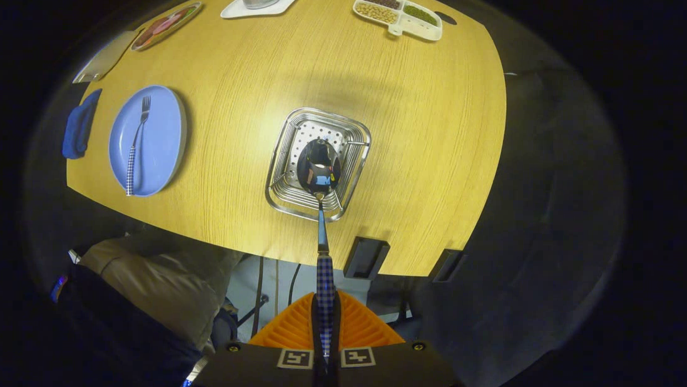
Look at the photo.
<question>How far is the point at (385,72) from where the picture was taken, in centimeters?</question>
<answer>I'd say 23.7 centimeters.</answer>
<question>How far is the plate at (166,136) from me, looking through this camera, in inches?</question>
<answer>I'd estimate 8.5 inches.</answer>
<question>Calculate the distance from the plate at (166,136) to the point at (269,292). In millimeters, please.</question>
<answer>Just about 1362 millimeters.</answer>
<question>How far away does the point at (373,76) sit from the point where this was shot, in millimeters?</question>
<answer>238 millimeters or so.</answer>
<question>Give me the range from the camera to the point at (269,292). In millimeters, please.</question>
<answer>The point at (269,292) sits about 1211 millimeters away.</answer>
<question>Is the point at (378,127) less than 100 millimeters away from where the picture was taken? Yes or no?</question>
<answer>No</answer>
